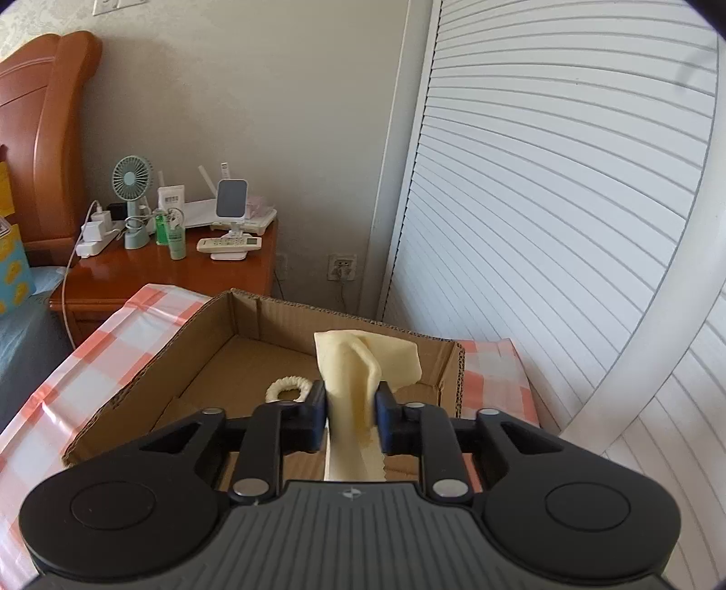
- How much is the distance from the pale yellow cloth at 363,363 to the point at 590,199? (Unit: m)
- Approx. 0.330 m
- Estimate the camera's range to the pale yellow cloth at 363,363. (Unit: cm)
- Approx. 12.9 cm
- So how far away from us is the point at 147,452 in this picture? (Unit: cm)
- Approx. 6.0 cm
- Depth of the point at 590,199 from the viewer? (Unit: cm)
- Approx. 28.6 cm
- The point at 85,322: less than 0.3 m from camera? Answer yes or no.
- No
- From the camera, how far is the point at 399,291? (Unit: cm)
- Approx. 93.4 cm
